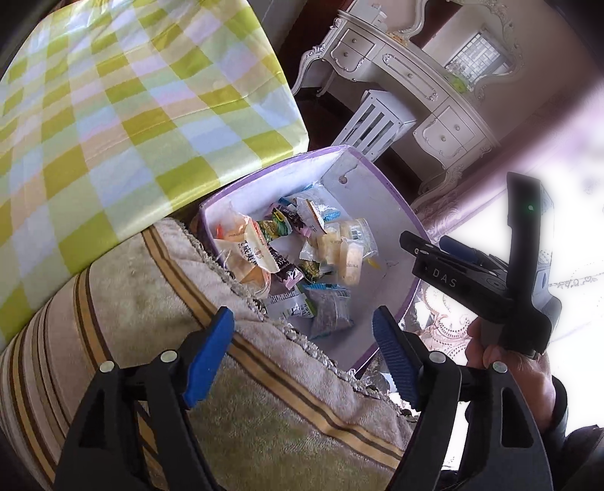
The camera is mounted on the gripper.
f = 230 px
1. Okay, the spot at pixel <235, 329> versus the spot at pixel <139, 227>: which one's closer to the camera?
The spot at pixel <235, 329>.
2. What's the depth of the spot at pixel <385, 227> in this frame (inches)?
17.0 in.
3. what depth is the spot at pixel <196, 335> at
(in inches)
3.3 in.
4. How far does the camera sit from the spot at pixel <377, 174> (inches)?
15.4 in.
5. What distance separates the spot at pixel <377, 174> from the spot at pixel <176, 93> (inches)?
14.0 in.
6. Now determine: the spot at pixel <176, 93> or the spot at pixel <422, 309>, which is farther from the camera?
The spot at pixel <422, 309>.
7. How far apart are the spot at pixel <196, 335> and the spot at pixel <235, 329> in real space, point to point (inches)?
1.6 in.
